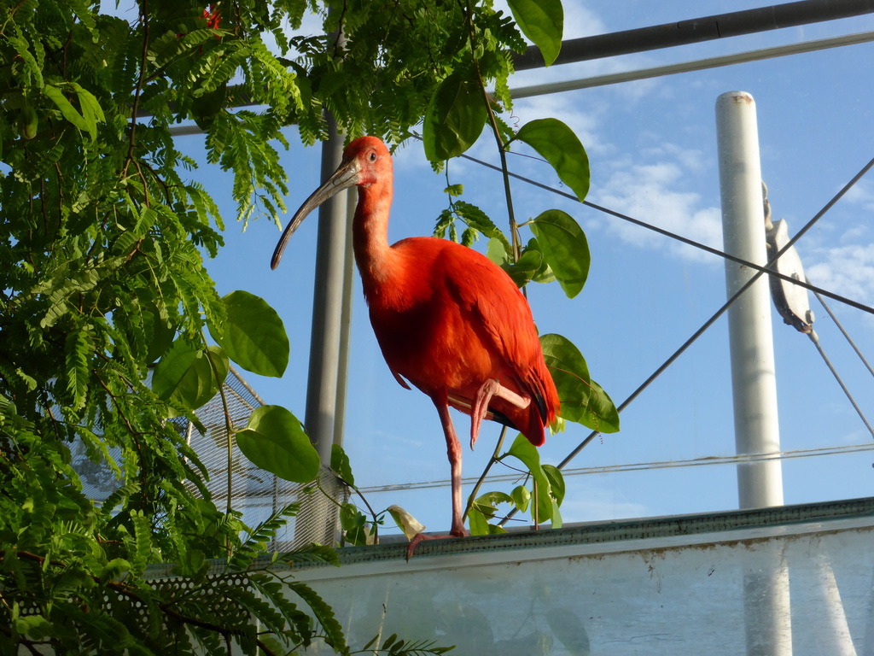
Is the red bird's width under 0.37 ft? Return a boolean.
false

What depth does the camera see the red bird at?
about 4.5 ft

